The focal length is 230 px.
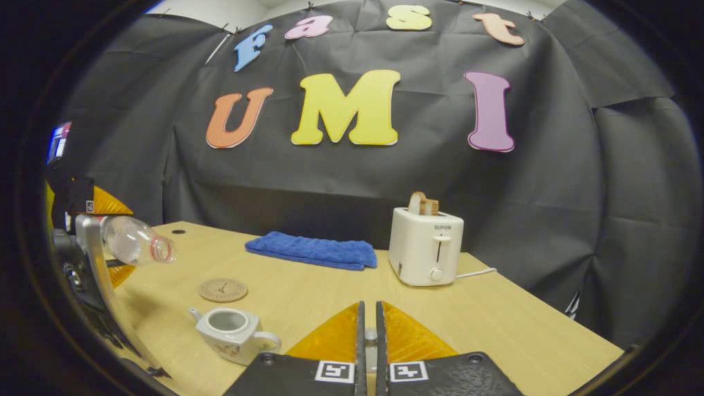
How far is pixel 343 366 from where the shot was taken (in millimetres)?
61

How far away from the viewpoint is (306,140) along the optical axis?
2.468ft

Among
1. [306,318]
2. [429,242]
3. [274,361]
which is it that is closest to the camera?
[274,361]

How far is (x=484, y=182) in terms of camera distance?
1.998ft

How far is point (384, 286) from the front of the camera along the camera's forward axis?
445 millimetres

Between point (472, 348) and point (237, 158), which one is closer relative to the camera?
point (472, 348)

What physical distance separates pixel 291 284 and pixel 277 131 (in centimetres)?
61.7

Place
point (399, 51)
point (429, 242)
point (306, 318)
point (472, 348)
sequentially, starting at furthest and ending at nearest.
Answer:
point (399, 51) > point (429, 242) > point (306, 318) > point (472, 348)

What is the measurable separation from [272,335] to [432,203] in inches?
17.94

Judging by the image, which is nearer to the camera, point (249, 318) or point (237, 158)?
point (249, 318)

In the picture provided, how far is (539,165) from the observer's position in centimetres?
53.8

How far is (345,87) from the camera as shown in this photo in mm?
717

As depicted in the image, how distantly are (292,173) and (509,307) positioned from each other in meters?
0.75

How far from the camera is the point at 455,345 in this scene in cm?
21.9

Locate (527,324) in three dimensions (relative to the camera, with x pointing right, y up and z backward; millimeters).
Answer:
(289, -228, -233)

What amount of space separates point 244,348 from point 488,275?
0.58 m

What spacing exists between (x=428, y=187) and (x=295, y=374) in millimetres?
663

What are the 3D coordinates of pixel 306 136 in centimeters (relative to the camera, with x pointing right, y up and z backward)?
(-15.6, 24.5, -75.1)

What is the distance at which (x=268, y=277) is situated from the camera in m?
0.44

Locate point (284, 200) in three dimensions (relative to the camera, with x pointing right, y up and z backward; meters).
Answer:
(-0.230, -0.003, -0.759)

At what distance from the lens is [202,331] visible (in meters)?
0.15

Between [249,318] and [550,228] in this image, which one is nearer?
[249,318]

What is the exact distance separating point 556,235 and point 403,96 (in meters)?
0.73
